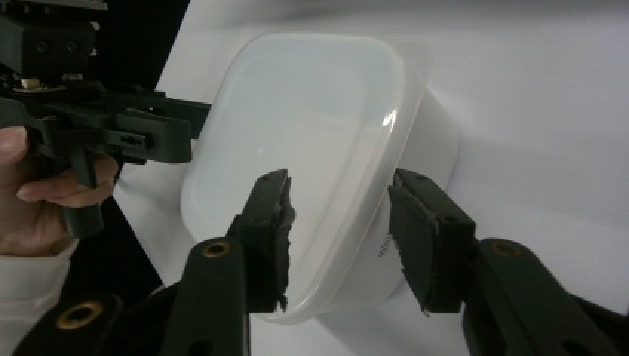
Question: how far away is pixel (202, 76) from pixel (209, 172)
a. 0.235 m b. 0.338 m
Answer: a. 0.235 m

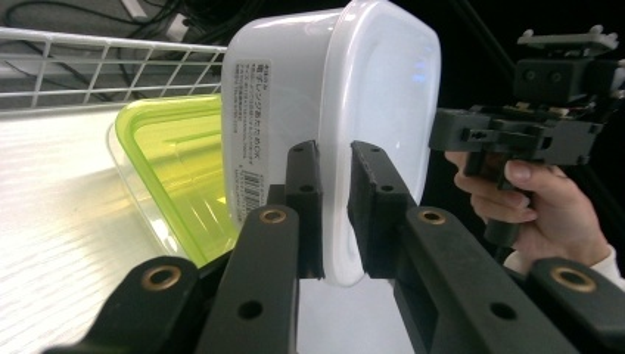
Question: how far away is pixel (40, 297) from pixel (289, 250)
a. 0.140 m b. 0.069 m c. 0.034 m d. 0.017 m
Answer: a. 0.140 m

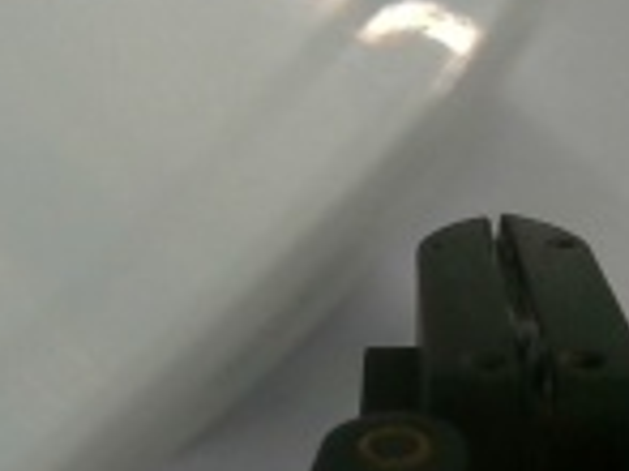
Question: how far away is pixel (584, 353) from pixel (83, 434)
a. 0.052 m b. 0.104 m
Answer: b. 0.104 m

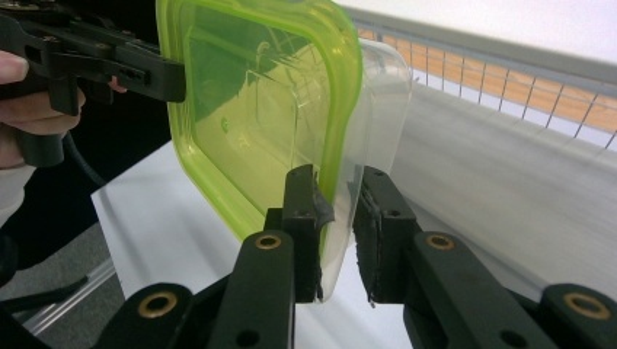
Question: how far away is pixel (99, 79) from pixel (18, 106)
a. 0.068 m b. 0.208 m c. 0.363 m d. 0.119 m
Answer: a. 0.068 m

